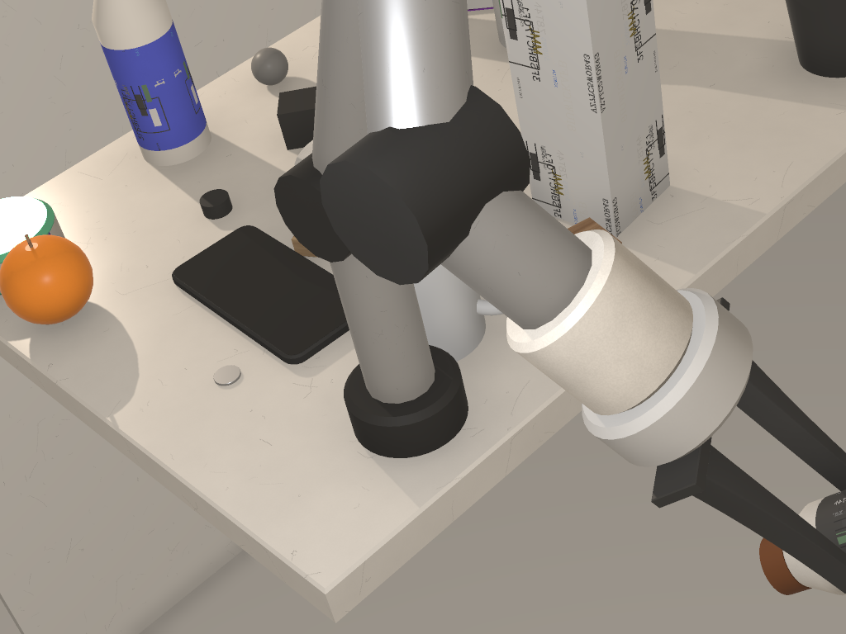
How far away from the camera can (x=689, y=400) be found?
1.841 feet

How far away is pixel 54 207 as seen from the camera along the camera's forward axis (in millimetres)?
1148

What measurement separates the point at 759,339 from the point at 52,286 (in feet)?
4.624

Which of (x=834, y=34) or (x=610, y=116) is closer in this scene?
(x=610, y=116)

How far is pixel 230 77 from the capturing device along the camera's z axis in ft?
4.123

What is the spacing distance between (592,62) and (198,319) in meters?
0.327

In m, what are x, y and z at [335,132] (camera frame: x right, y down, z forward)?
(-0.043, -0.092, 0.709)

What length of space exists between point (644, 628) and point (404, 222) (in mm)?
1393

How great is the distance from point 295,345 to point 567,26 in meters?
0.272

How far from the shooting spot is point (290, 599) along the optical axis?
1.955 meters

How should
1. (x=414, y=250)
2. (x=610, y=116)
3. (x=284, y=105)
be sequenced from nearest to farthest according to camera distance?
(x=414, y=250), (x=610, y=116), (x=284, y=105)

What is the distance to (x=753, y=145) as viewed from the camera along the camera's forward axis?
1.035m

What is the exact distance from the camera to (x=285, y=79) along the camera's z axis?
123.5 cm

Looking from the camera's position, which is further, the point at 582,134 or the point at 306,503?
the point at 582,134

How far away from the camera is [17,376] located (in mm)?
1660

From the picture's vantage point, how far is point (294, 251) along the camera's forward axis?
102.9 cm

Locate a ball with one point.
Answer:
[269,66]

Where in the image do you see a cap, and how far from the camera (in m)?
[216, 204], 1.086 m

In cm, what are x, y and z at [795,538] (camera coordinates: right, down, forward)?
(15.8, 9.4, 60.8)
